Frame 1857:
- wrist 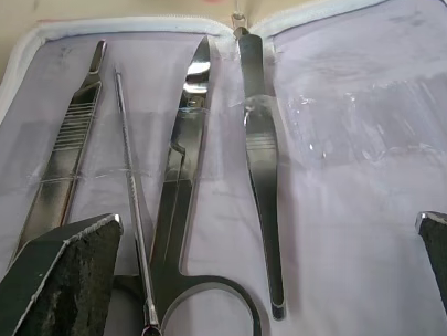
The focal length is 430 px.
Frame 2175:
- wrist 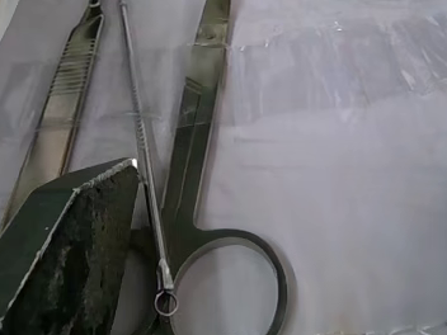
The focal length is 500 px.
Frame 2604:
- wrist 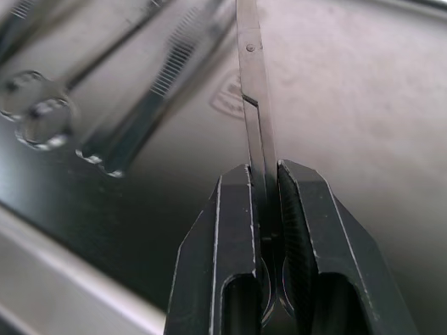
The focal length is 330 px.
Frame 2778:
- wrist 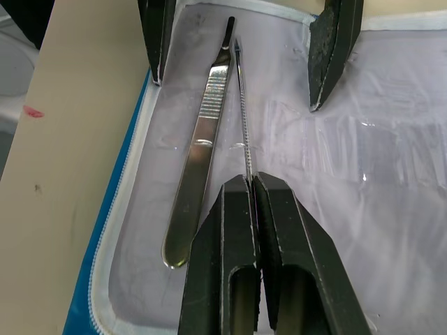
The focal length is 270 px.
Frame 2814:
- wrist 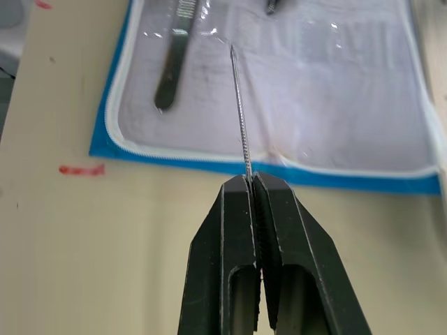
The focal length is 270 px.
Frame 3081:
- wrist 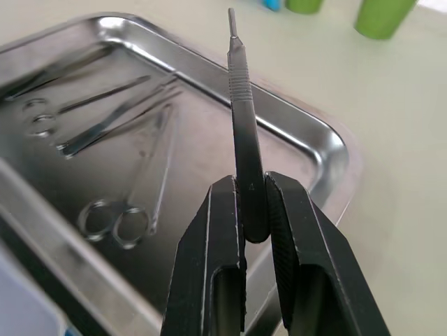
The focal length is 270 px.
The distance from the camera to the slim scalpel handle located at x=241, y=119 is 11cm.
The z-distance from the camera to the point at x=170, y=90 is 25cm.
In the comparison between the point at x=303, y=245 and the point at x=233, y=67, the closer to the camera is the point at x=303, y=245.
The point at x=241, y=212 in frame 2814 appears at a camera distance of 7cm.
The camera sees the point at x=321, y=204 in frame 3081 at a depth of 17cm.
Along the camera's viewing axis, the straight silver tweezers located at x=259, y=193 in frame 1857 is 11cm out.
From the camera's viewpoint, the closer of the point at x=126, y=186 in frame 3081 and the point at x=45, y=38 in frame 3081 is the point at x=126, y=186 in frame 3081.
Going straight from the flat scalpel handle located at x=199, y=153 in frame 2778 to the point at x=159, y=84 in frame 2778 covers 4cm.
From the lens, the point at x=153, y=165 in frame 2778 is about 12cm away.
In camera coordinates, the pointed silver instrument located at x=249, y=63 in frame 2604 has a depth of 11cm.
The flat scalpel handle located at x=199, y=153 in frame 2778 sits 12cm from the camera.
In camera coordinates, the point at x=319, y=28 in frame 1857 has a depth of 17cm.
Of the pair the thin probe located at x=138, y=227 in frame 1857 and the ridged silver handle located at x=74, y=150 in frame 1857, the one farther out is the ridged silver handle.
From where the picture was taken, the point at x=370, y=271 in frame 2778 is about 11cm away.
